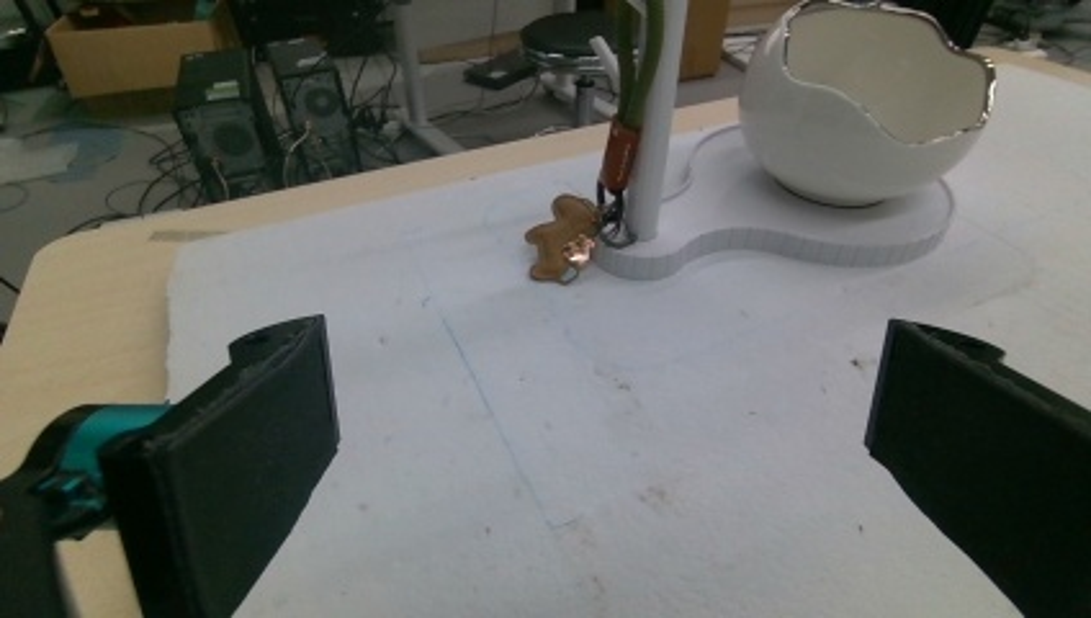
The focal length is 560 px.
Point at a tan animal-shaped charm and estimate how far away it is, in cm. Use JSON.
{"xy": [562, 238], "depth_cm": 32.0}
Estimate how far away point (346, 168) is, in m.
1.62
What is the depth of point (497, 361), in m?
0.27
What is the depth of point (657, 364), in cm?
26.9
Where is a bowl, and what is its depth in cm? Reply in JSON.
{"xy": [842, 150], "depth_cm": 30.1}
